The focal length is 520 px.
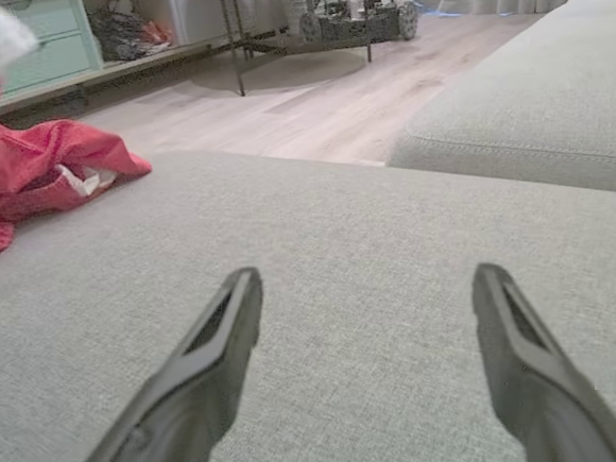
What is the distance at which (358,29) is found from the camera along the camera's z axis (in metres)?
2.68

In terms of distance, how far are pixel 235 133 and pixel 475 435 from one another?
5.437 feet

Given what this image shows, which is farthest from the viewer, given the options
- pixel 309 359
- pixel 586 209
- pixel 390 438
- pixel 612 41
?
pixel 612 41

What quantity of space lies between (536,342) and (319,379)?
15.7cm

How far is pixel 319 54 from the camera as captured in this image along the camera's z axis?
2.76 m

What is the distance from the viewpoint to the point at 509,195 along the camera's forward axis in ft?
1.17

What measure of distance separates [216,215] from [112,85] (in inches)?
101.40

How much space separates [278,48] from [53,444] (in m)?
2.64

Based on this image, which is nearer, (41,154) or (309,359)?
(309,359)

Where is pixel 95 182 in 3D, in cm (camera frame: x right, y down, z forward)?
(-18.2, -4.3, 46.9)

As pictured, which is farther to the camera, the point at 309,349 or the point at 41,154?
the point at 41,154

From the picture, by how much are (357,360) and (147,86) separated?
2.60m

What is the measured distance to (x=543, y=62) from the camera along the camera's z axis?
0.71m

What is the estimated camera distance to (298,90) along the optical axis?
7.095 ft

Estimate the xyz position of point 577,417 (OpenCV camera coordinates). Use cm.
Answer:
(3.7, 2.6, 7.1)

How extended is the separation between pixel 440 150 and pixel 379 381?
0.42 m

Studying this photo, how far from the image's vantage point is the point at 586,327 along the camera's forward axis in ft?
0.75

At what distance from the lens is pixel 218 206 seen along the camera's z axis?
40.8 centimetres

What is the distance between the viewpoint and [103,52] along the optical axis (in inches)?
91.62

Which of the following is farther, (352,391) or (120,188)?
(120,188)

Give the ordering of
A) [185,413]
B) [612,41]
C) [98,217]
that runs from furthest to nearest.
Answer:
[612,41] > [98,217] > [185,413]

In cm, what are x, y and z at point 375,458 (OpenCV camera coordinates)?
(2.5, 8.2, 19.5)

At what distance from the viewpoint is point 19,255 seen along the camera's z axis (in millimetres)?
390
